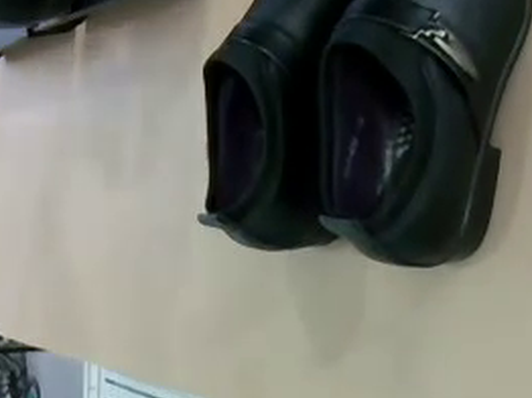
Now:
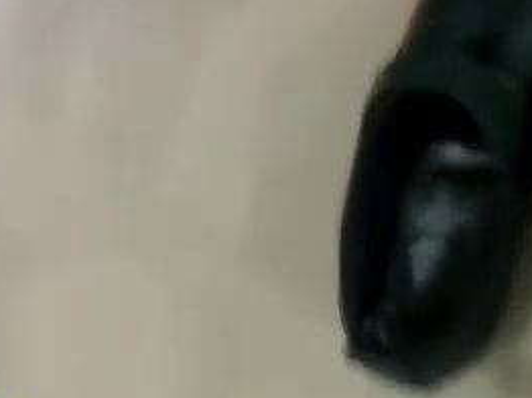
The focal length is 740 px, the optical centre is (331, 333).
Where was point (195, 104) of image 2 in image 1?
[187, 129]
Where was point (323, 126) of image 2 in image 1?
hidden
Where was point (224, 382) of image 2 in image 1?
[219, 303]
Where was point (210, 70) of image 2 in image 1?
[191, 105]
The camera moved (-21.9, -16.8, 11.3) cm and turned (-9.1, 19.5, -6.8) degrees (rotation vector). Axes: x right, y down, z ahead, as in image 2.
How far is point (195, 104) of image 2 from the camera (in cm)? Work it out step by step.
Same point in image 1: (187, 129)
Lens distortion: too large to triangulate
Depth by eye ≈ 40.5 cm
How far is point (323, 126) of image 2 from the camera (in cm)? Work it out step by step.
Same point in image 1: hidden, so can't triangulate
Depth by eye ≈ 37.6 cm
